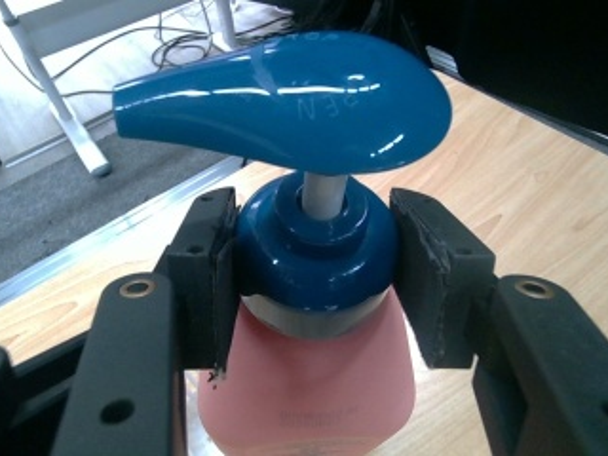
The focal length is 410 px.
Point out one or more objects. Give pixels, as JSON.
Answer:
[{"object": "pink pump bottle", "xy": [303, 390]}]

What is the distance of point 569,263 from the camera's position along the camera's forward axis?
0.359 meters

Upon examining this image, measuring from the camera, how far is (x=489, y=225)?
1.270 ft

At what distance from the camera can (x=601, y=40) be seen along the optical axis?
1.042 m

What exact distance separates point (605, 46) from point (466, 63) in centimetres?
36.9

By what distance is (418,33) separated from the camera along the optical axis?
1.361 metres

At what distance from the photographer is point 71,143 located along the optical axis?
4.728ft

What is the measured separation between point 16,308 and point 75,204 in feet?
3.447

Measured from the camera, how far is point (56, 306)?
1.147 ft

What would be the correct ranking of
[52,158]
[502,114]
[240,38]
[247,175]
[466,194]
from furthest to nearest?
[240,38] > [52,158] > [502,114] > [247,175] > [466,194]

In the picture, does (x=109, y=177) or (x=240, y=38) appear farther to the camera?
(x=240, y=38)

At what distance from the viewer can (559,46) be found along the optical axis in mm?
1112

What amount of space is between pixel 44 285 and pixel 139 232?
0.312 ft

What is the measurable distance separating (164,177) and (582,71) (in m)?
1.244

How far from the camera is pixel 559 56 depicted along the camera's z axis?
3.696 feet

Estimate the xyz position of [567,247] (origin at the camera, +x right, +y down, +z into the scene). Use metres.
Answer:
(0.230, 0.017, 0.369)

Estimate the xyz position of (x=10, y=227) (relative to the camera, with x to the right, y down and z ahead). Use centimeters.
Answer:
(-90.7, -0.3, 122.8)

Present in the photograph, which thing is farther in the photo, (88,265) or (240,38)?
(240,38)
